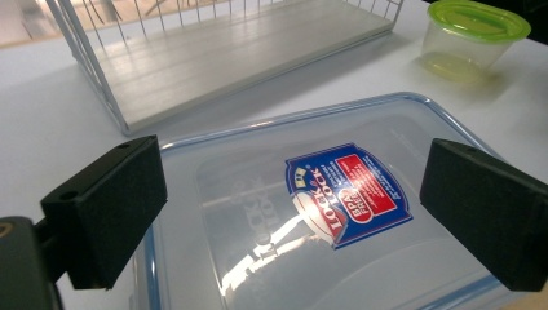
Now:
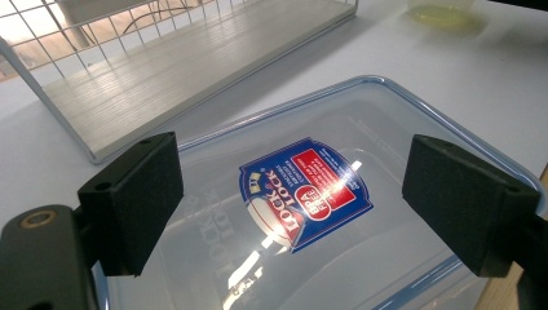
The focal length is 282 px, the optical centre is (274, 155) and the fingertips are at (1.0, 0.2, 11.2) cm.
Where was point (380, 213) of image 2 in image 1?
[419, 225]
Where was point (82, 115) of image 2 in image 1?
[118, 86]
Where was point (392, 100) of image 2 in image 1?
[433, 120]
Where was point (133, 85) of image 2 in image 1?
[170, 65]
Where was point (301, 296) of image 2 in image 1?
[341, 291]
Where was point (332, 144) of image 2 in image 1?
[375, 152]
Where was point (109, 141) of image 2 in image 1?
[143, 115]
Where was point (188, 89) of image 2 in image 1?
[223, 78]
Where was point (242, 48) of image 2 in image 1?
[278, 46]
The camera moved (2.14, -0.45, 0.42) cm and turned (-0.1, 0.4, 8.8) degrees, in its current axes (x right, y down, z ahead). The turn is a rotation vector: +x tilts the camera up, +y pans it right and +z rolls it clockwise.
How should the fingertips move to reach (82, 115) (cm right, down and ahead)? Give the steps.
Same point in image 1: (118, 86)
Lens distortion: small
Without the rotation = (118, 86) rotated by (0.1, -0.4, -8.8) degrees = (107, 110)
Shift in x = 107 - 82 = 25 px
Pixels from centre = 107 - 274 = -167 px
Depth = (focal length × move right - pixels from centre × move ahead) / shift = (282 × 2.14 - (-167) × 0.42) / 25 = (603.48 - (-70.14)) / 25 = 673.62 / 25 = 26.9 cm
Right of the camera ≈ -18.6 cm
Down from the camera ≈ -3.8 cm
From the fingertips = (right, down, depth) - fingertips = (-18.6, -3.8, 26.9) - (1.0, 0.2, 11.2) = (-19.6, -4.0, 15.7) cm
Would the fingertips close on that exact spot? no
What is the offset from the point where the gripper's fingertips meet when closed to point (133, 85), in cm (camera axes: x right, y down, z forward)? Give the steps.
Same point in image 1: (170, 65)
Lens distortion: small
Without the rotation = (170, 65) rotated by (0.1, -0.4, -8.8) degrees = (155, 81)
Shift in x = 155 - 133 = 22 px
Pixels from centre = 155 - 274 = -119 px
Depth = (focal length × move right - pixels from centre × move ahead) / shift = (282 × 2.14 - (-119) × 0.42) / 22 = (603.48 - (-49.98)) / 22 = 653.46 / 22 = 29.7 cm
Right of the camera = (x - centre x) × depth / focal length = (133 - 274) × 29.7 / 282 = -14.8 cm
Down from the camera = (y - centre y) × depth / focal length = (85 - 155) × 29.7 / 282 = -7.4 cm
From the fingertips = (right, down, depth) - fingertips = (-14.8, -7.4, 29.7) - (1.0, 0.2, 11.2) = (-15.8, -7.6, 18.5) cm
Would the fingertips close on that exact spot? no
